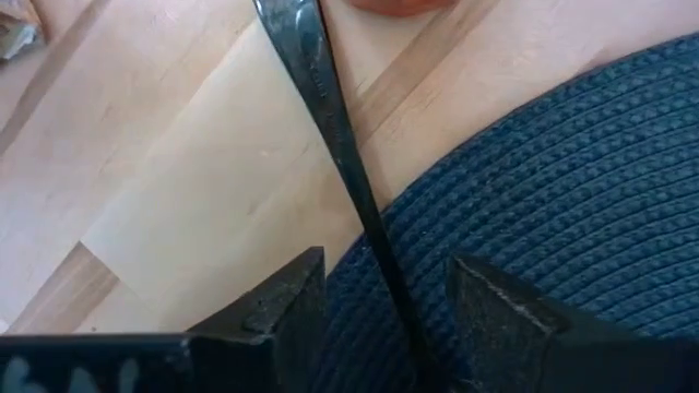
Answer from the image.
From the lens, pixel (478, 204) is about eleven centimetres away.
From the lens, the dark spoon at (327, 120) is about twelve centimetres away.
From the lens, pixel (614, 362) is about five centimetres away.
From the lens, pixel (371, 152) is about twelve centimetres away.
From the lens, pixel (98, 90) is about thirteen centimetres away.
From the lens, pixel (121, 15) is about twelve centimetres away.
The camera's distance to pixel (656, 189) comes out to eleven centimetres.
